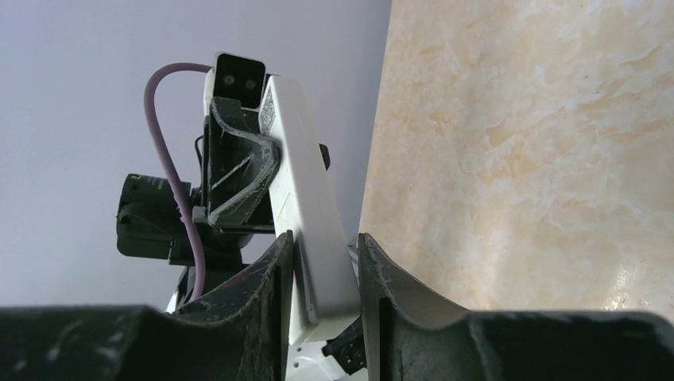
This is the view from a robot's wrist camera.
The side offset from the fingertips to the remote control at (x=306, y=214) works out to 9 millimeters to the left.
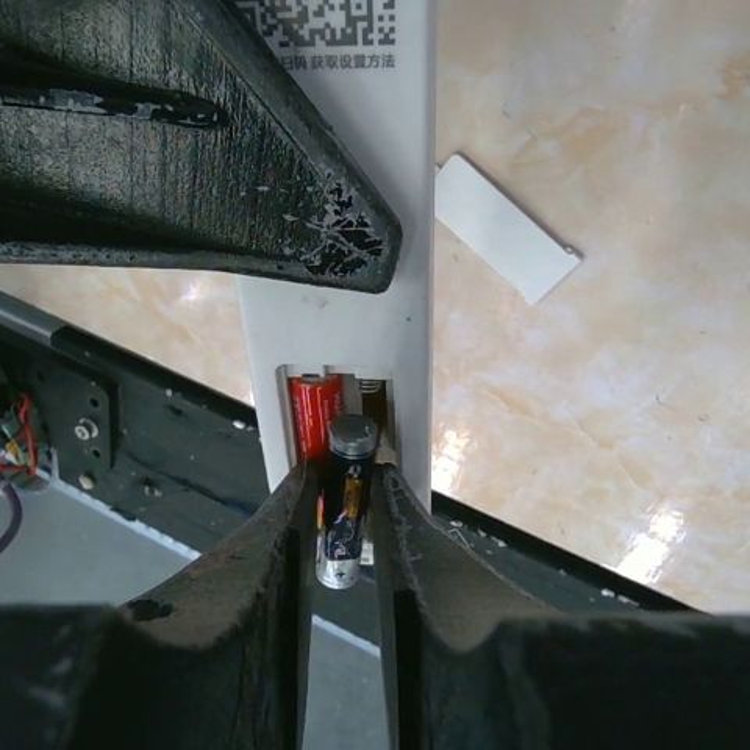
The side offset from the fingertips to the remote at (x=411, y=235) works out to 12 millimeters to the right.
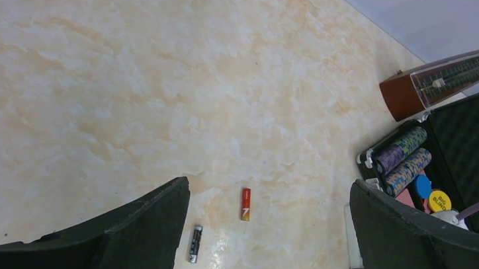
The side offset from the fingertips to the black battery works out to 85 millimeters to the left.
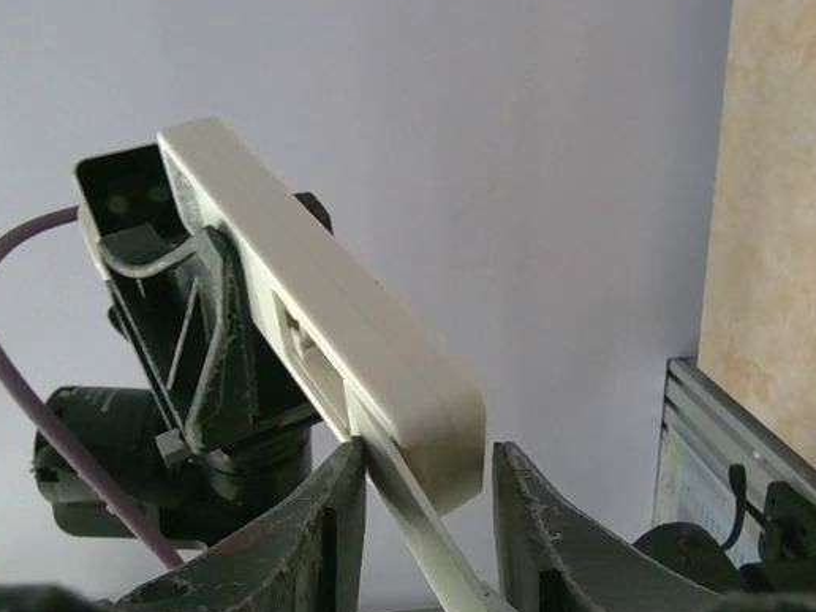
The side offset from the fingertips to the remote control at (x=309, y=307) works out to 26 millimeters to the left.
